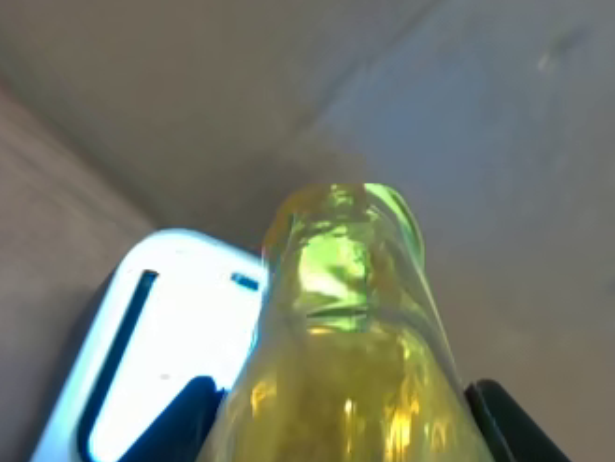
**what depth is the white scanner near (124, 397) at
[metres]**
0.224 m

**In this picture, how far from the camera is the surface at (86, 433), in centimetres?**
21.5 cm

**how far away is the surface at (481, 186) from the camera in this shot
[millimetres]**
260 mm

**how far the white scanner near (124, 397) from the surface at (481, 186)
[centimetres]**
16.4 cm

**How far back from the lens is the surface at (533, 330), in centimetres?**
29.0 cm

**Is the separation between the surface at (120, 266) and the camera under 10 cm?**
no

